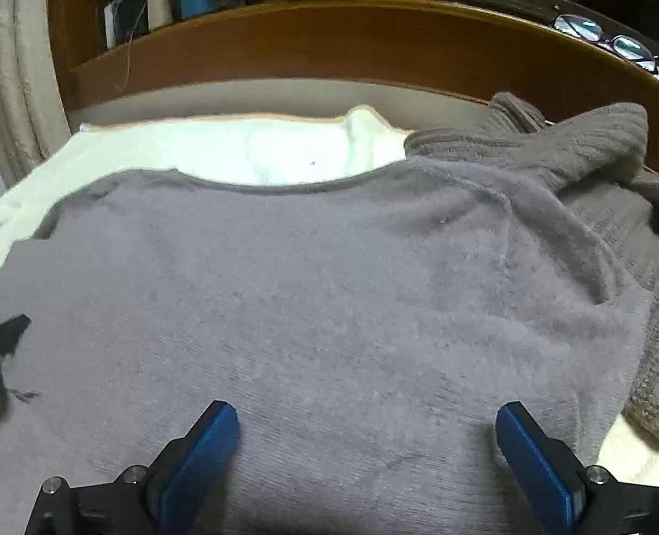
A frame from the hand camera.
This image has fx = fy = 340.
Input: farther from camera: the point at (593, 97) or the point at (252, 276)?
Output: the point at (593, 97)
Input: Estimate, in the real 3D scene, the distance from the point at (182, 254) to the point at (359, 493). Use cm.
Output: approximately 15.7 cm
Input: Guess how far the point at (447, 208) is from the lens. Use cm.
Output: approximately 17.2 cm
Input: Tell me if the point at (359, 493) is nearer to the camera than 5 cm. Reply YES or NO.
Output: NO
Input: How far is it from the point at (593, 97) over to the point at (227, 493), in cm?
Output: approximately 42.3 cm
